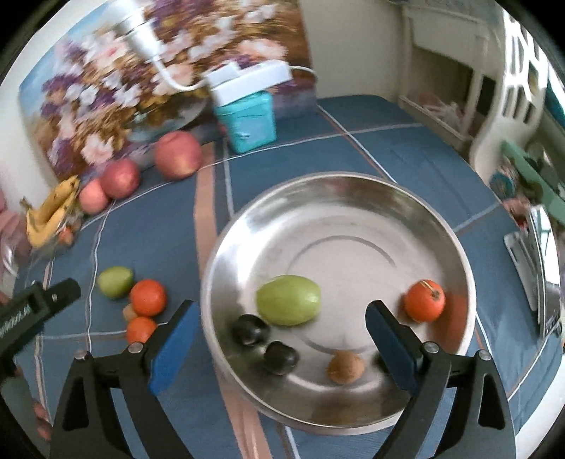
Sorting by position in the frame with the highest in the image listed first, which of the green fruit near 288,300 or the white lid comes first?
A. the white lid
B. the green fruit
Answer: A.
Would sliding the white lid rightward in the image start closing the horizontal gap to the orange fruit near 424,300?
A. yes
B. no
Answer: A.
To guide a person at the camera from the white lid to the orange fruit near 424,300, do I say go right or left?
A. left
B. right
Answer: B.
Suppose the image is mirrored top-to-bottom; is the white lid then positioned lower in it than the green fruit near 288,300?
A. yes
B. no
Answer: A.
